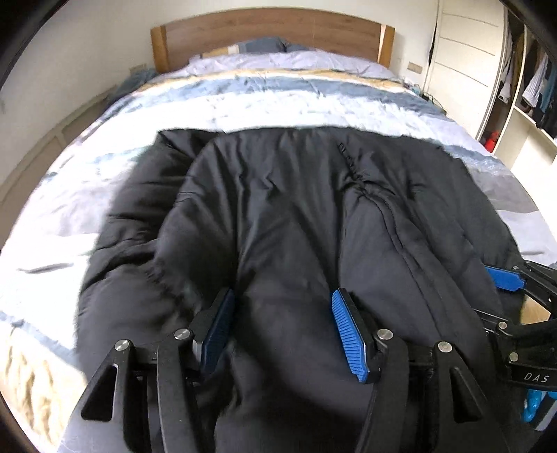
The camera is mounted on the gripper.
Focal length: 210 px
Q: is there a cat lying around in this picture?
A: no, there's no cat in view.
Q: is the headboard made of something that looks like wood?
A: yes, the headboard looks like brown wood.
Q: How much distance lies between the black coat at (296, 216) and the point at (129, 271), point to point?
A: ~11.5 cm
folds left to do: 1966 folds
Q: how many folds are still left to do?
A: there are 1966 folds left to do.
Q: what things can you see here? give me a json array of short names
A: ["black puffy garment", "bed", "headboard", "bedding", "closet", "hanging clothes", "gripper fingers"]
